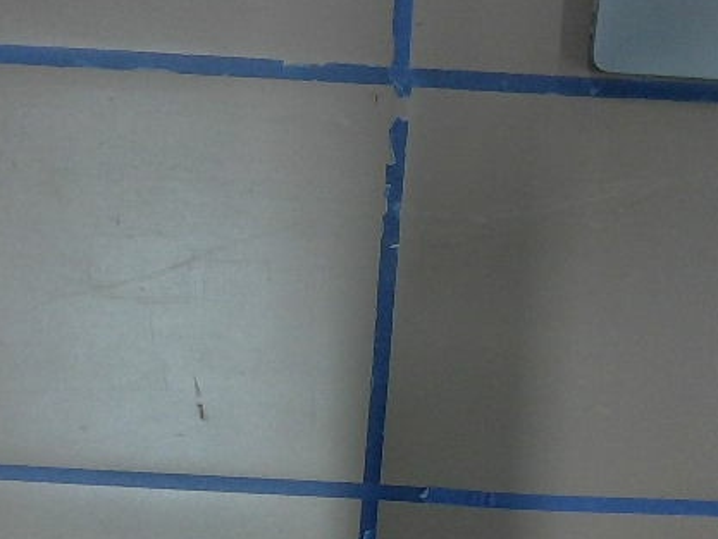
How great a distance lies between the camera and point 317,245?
451 mm

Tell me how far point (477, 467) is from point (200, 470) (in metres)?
0.166

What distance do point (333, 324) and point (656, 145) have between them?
202mm

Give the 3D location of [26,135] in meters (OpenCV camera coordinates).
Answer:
(-0.180, -0.073, 0.433)

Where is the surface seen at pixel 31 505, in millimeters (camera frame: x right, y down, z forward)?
(-198, 143, 474)

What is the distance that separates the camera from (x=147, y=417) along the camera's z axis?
0.467 meters

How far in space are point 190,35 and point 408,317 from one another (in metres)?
0.194

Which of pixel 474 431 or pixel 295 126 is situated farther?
pixel 474 431

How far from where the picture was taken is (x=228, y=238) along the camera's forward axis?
448mm

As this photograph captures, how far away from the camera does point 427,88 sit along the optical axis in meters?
0.436

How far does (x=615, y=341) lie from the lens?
1.533 feet

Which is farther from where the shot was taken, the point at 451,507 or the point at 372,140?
the point at 451,507

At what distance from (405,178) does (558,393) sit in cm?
15.5

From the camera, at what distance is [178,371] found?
46.2cm

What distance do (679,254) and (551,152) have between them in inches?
3.69

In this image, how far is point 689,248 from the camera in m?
0.457

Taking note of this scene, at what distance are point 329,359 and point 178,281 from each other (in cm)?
9.7

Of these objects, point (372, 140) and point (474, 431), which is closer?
point (372, 140)

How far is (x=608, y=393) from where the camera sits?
1.553 feet

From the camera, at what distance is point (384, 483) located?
479 millimetres

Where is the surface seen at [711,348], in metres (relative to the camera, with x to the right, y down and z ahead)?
(0.203, 0.046, 0.470)
